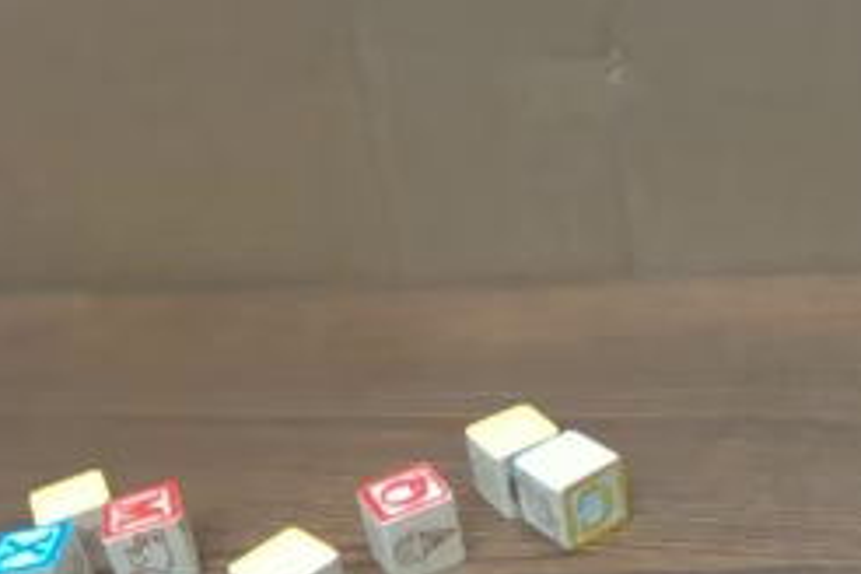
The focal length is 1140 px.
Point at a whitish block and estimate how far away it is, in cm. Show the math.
Position in the image: (516, 428)
Edge pixels: (484, 490), (523, 408)
Size in pixels = √((523 − 484)² + (490 − 408)²) = 91 px
Actual size ≈ 3.7 cm
Distance = focal length × actual size / size in pixels = 1140 × 3.7 / 91 = 46.4 cm
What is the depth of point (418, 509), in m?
0.417
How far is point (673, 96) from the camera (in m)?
0.606
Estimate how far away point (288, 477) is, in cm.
51.3
